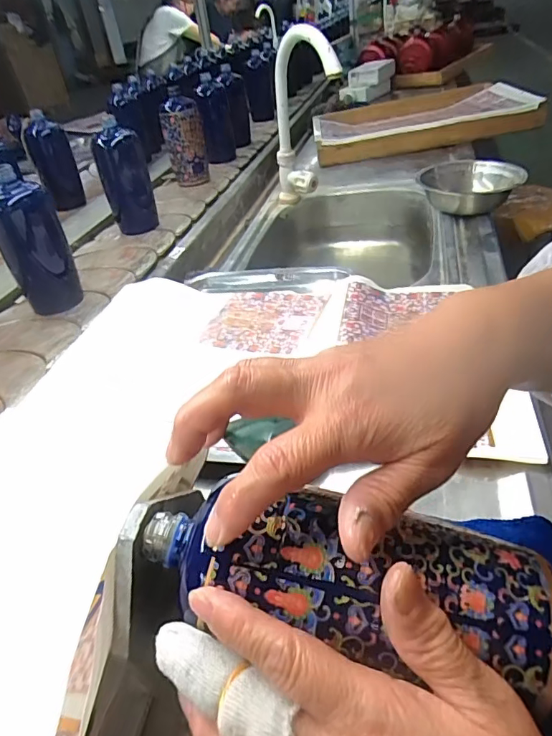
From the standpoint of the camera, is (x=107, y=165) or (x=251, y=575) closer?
(x=251, y=575)

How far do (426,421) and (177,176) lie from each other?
1.053 metres

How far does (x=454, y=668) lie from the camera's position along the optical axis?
17.0 centimetres

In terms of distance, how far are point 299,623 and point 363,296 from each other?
447mm

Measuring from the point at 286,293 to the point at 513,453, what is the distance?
365mm

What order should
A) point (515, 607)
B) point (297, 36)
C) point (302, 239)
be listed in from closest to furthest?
point (515, 607) → point (297, 36) → point (302, 239)

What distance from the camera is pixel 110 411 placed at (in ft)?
1.617

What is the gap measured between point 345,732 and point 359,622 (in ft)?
0.126

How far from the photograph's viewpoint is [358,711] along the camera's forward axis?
0.167 metres

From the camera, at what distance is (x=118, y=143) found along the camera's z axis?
0.833 m

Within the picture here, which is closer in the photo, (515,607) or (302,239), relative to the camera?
(515,607)

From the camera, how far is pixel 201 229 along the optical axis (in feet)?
2.672

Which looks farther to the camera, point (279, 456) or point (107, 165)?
point (107, 165)

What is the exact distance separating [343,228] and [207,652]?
93.8 cm

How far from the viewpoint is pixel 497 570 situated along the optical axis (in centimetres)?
20.7

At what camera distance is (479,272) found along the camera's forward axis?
63.8 cm

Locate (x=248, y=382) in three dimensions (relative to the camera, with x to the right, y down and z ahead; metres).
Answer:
(-0.012, 0.006, 0.200)

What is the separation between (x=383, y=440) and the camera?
0.640ft

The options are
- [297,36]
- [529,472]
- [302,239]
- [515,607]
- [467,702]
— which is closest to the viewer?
[467,702]

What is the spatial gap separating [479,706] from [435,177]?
830 mm

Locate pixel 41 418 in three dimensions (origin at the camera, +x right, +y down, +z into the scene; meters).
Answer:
(-0.229, 0.050, 0.470)

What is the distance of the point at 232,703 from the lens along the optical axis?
18.2cm

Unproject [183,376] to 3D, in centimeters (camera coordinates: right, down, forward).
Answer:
(-10.5, 0.9, 54.8)
